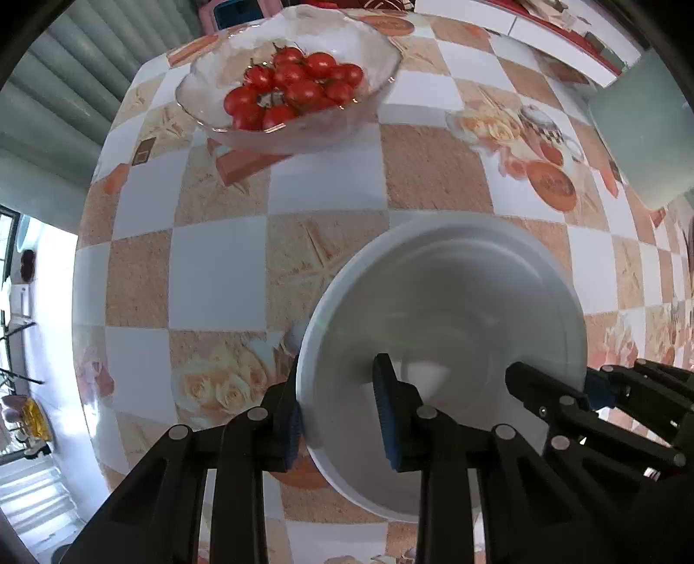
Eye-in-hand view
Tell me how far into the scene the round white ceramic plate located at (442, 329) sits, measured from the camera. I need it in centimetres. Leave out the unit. 12.9
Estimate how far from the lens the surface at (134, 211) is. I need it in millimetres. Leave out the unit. 146
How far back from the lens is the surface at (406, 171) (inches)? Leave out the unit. 5.7
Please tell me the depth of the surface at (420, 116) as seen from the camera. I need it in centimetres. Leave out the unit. 14.7
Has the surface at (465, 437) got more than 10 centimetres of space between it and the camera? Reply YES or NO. NO
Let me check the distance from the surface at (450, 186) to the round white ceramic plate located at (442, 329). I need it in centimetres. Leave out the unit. 8.5
